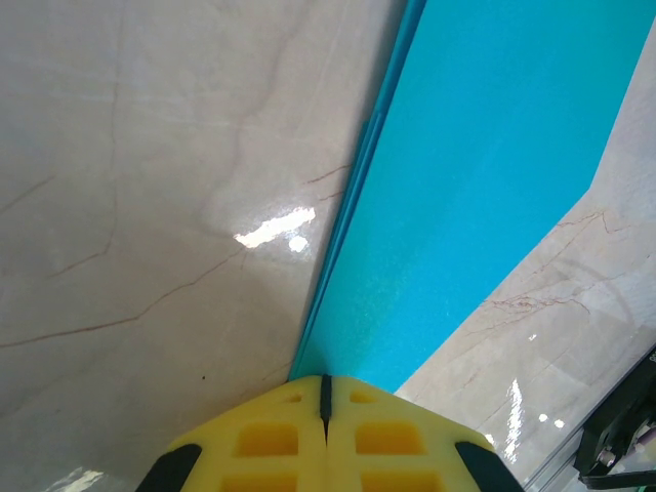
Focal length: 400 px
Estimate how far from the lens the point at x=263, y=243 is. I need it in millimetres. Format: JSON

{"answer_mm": 71}

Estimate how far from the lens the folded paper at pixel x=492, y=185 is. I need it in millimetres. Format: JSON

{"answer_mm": 99}

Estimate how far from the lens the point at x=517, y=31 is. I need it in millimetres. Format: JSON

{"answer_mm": 83}

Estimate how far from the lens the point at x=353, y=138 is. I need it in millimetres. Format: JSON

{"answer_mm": 73}

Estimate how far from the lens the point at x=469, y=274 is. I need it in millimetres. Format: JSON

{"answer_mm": 109}

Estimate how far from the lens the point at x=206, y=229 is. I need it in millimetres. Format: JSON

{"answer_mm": 64}

